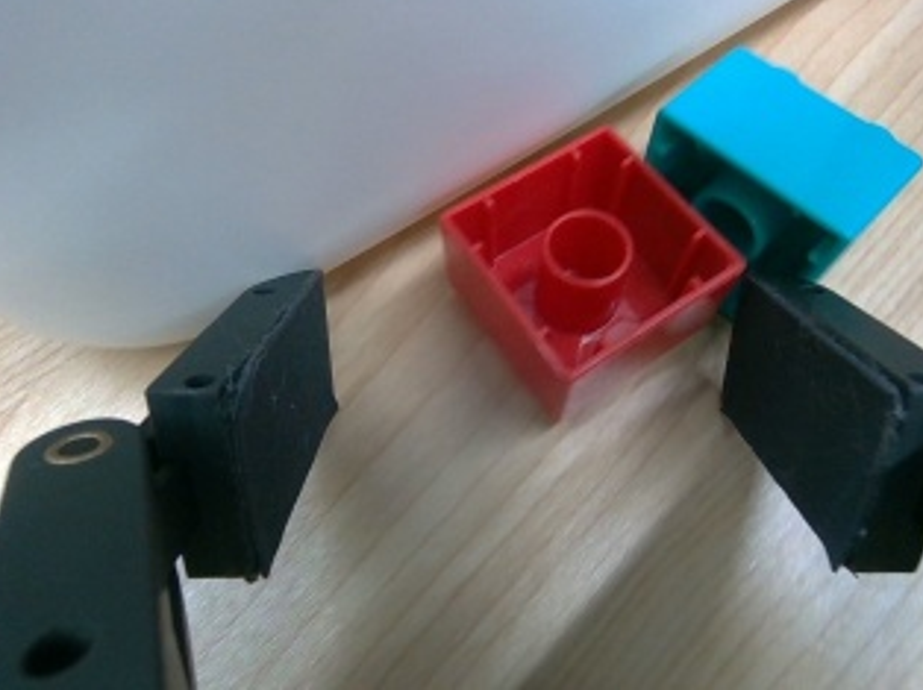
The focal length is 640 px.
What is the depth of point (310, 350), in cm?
9.0
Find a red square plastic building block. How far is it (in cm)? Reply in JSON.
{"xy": [609, 248], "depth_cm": 9.7}
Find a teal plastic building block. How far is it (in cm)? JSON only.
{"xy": [786, 168], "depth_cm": 8.9}
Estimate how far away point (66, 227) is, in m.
0.08
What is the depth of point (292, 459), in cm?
8.2
